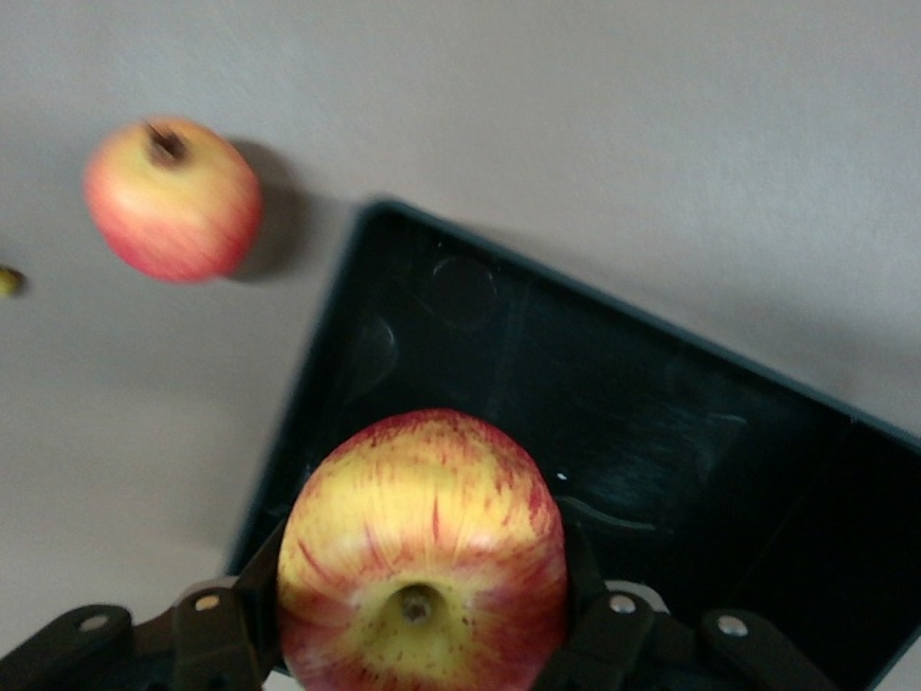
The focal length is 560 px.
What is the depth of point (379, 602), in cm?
11.5
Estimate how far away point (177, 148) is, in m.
0.24
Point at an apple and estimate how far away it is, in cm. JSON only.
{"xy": [420, 544], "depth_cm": 11.2}
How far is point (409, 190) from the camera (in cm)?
31.0
